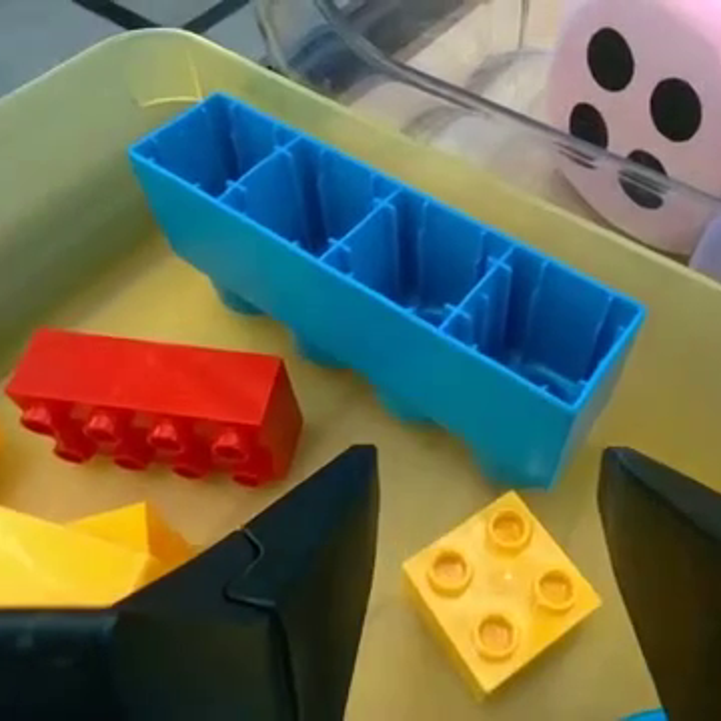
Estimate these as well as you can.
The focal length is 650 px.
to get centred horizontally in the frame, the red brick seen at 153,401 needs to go right.
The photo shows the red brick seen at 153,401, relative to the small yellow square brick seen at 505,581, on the left.
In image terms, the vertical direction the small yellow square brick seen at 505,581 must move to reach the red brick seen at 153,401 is up.
